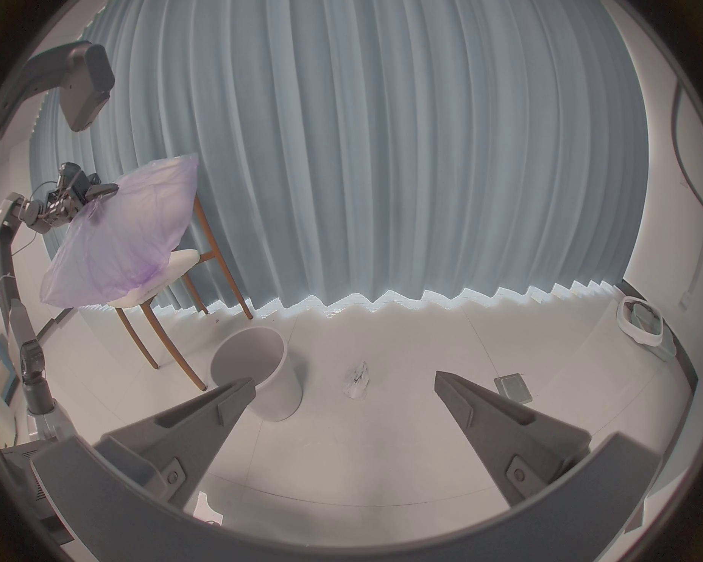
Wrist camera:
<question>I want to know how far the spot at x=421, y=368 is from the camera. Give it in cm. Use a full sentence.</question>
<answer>The distance between the lens and the spot at x=421, y=368 is 62.6 centimeters.</answer>
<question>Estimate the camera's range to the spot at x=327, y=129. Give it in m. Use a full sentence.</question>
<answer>Along the camera's viewing axis, the spot at x=327, y=129 is 0.588 meters out.</answer>
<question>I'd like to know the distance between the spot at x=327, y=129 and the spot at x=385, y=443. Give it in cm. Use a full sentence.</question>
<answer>The estimated distance from the spot at x=385, y=443 to the spot at x=327, y=129 is 100.1 centimeters.</answer>
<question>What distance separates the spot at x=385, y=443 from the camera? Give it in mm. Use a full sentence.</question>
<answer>In camera coordinates, the spot at x=385, y=443 has a depth of 432 millimeters.</answer>
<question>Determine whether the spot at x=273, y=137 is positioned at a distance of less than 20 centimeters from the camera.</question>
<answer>nope</answer>
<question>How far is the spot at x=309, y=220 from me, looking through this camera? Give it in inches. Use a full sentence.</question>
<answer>From the lens, the spot at x=309, y=220 is about 29.9 inches away.</answer>
